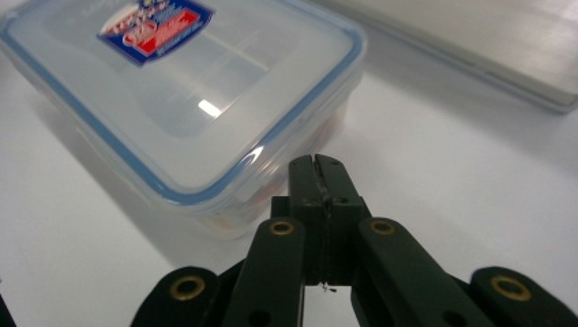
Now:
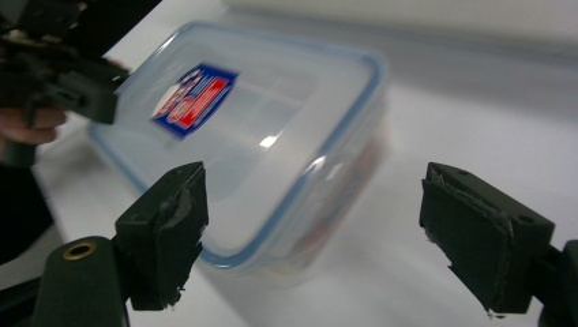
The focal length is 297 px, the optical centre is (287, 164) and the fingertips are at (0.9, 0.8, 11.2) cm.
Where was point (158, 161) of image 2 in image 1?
[105, 84]
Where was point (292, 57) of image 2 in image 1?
[274, 11]
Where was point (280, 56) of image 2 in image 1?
[261, 6]
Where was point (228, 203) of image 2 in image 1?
[188, 142]
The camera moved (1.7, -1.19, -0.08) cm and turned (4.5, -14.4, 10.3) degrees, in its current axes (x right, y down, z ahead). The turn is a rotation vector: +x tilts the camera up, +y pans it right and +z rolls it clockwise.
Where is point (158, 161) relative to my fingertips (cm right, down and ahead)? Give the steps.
Same point in image 1: (105, 84)
Lens distortion: small
Corrected for the turn = (105, 84) rotated by (-4.5, 14.4, -10.3) degrees = (189, 139)
Parallax in x = 189 - 158 = 31 px
Pixels from centre = 189 - 287 = -98 px
Depth = (focal length * move right - pixels from centre * move ahead) / parallax = (297 * 1.7 - (-98) * (-0.08)) / 31 = (504.9 - 7.84) / 31 = 497.06 / 31 = 16.0 cm
Right of the camera = (x - centre x) * depth / focal length = (158 - 287) * 16.0 / 297 = -6.9 cm
Down from the camera = (y - centre y) * depth / focal length = (161 - 164) * 16.0 / 297 = -0.2 cm
From the fingertips = (right, down, depth) - fingertips = (-6.9, -0.2, 16.0) - (0.9, 0.8, 11.2) = (-7.8, -1.0, 4.8) cm
Between the fingers? no
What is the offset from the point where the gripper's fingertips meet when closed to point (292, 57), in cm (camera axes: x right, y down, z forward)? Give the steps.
Same point in image 1: (274, 11)
Lens distortion: small
Corrected for the turn = (274, 11) rotated by (-4.5, 14.4, -10.3) degrees = (324, 36)
Parallax in x = 324 - 292 = 32 px
Pixels from centre = 324 - 287 = 37 px
Depth = (focal length * move right - pixels from centre * move ahead) / parallax = (297 * 1.7 - 37 * (-0.08)) / 32 = (504.9 - (-2.96)) / 32 = 507.86 / 32 = 15.9 cm
Right of the camera = (x - centre x) * depth / focal length = (292 - 287) * 15.9 / 297 = 0.3 cm
Down from the camera = (y - centre y) * depth / focal length = (57 - 164) * 15.9 / 297 = -5.7 cm
From the fingertips = (right, down, depth) - fingertips = (0.3, -5.7, 15.9) - (0.9, 0.8, 11.2) = (-0.6, -6.5, 4.7) cm
Between the fingers? no
